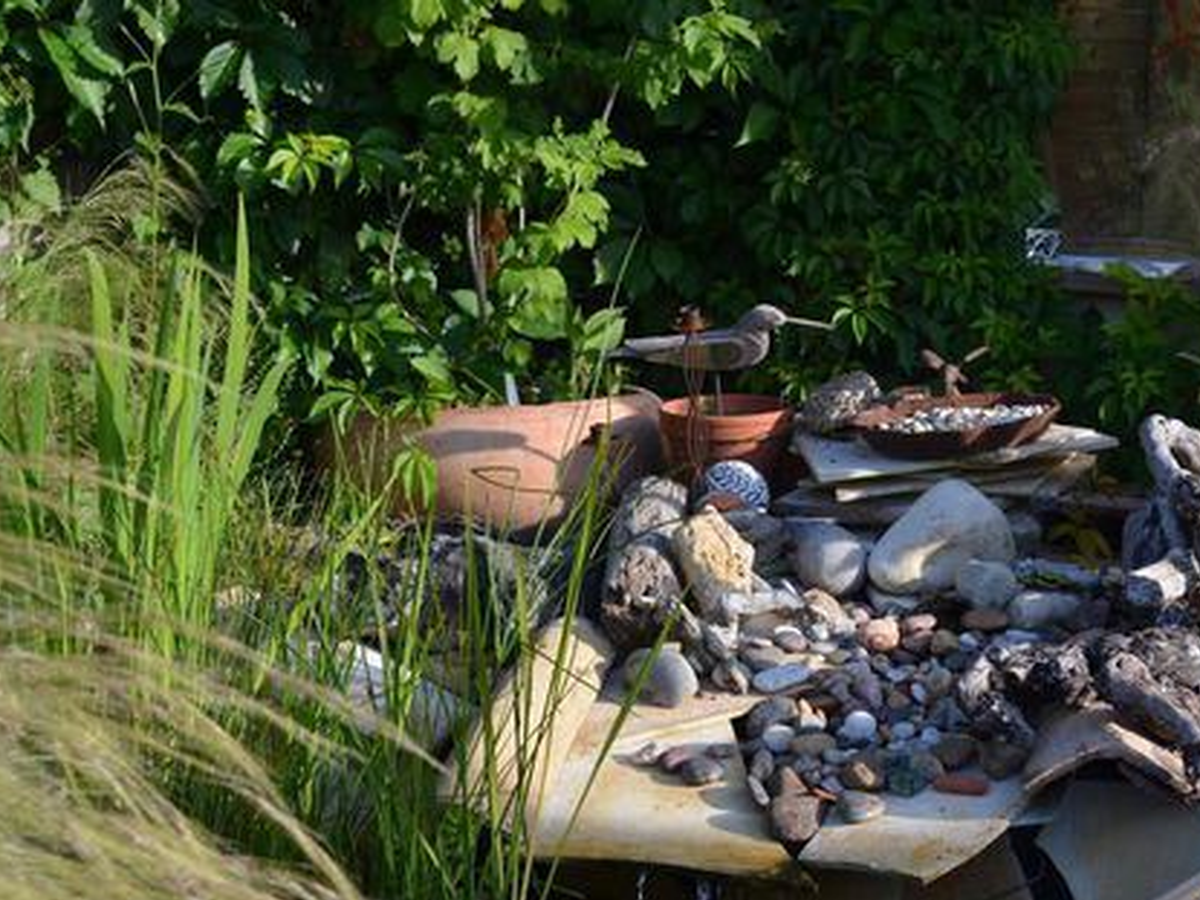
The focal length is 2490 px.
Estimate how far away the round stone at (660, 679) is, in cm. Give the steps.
Edge pixels: (622, 676), (697, 677)
Real size ≈ 13.2 cm
Apparent size = √((697 − 622)² + (677 − 676)²) = 75 px
Distance from the camera = focal length × real size / apparent size = 2490 × 13.2 / 75 = 438.2 cm
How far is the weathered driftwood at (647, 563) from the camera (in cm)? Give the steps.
Edge pixels: (644, 477), (639, 647)
Real size ≈ 30.7 cm
Apparent size = √((644 − 639)² + (647 − 477)²) = 170 px
Distance from the camera = focal length × real size / apparent size = 2490 × 30.7 / 170 = 449.7 cm
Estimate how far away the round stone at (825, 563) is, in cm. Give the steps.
Edge pixels: (830, 520), (831, 595)
Real size ≈ 14.3 cm
Apparent size = √((831 − 830)² + (595 − 520)²) = 75 px
Distance from the camera = focal length × real size / apparent size = 2490 × 14.3 / 75 = 474.8 cm
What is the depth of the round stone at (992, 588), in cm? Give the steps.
Edge pixels: (955, 585), (1021, 585)
Real size ≈ 12.3 cm
Apparent size = 1021 − 955 = 66 px
Distance from the camera = focal length × real size / apparent size = 2490 × 12.3 / 66 = 464.0 cm
